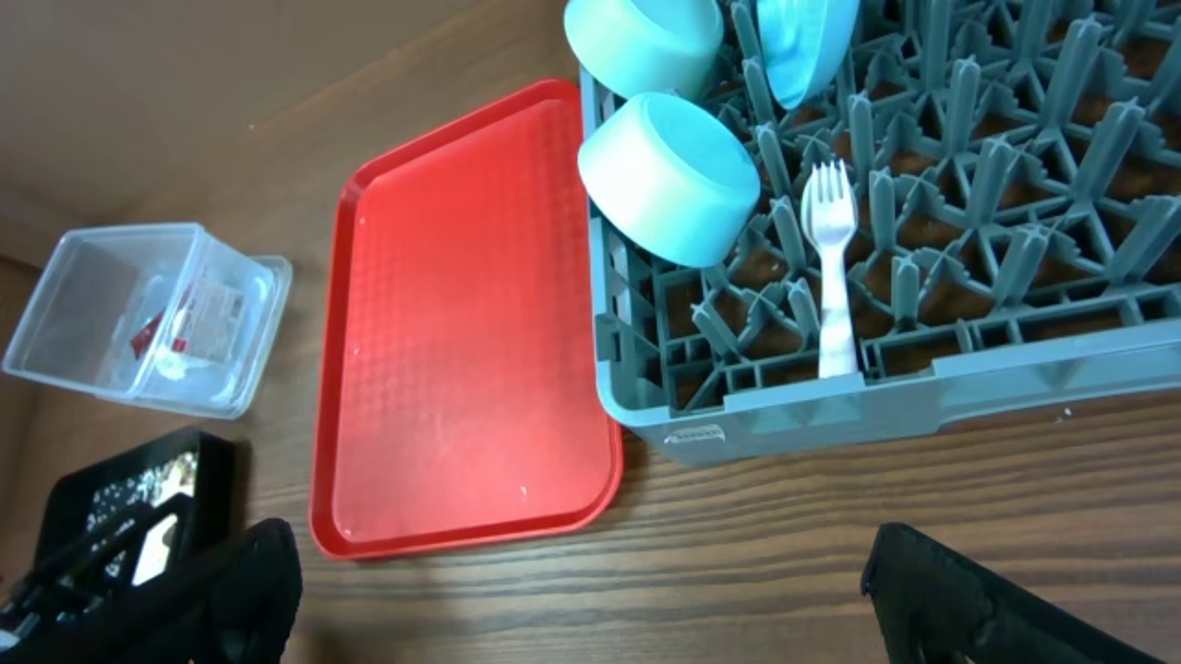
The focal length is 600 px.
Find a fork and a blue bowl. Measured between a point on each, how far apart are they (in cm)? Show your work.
Fork: pixel (835, 259), depth ≈ 35.5 cm
Blue bowl: pixel (668, 152), depth ≈ 33.0 cm
Difference across the image ≈ 11.7 cm
Depth difference = 35.5 - 33.0 = 2.5 cm
Straight-line distance = sqrt(difference across the image^2 + depth difference^2) = sqrt(11.7^2 + 2.5^2) = 12.0 cm
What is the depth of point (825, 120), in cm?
42.0
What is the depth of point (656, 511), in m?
0.40
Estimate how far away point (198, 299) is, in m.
0.58
